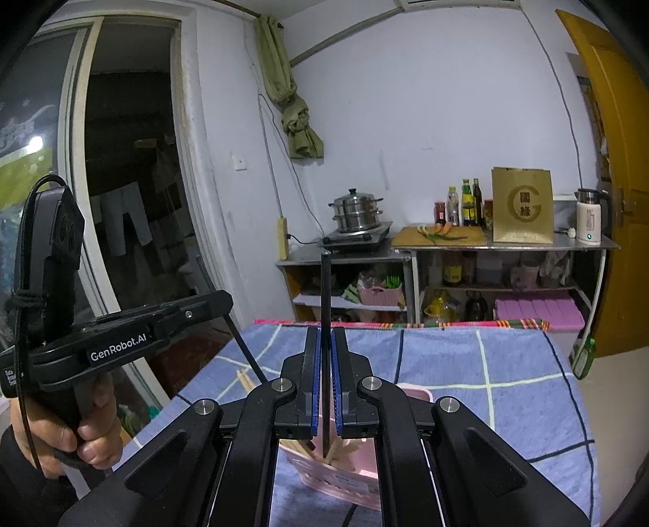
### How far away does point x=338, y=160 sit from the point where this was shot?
approximately 1.534 metres

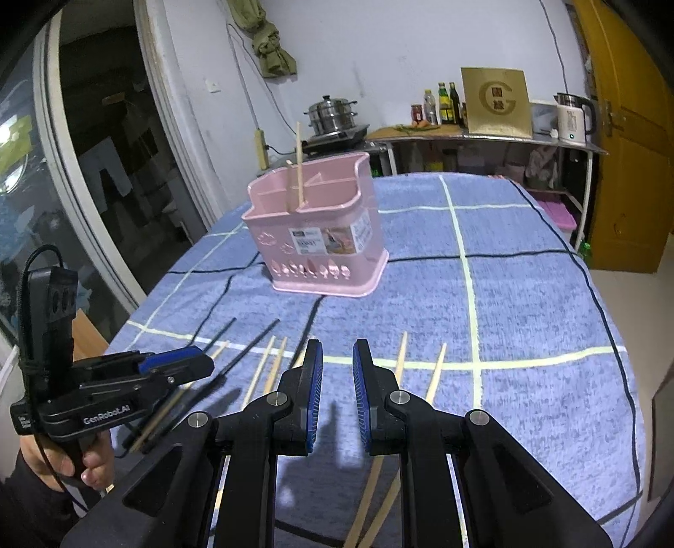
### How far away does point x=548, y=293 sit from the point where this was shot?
approximately 0.208 metres

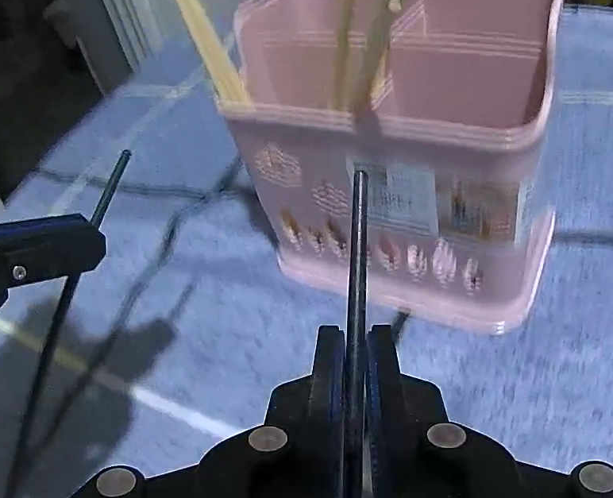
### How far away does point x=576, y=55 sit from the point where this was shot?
approximately 0.368 metres

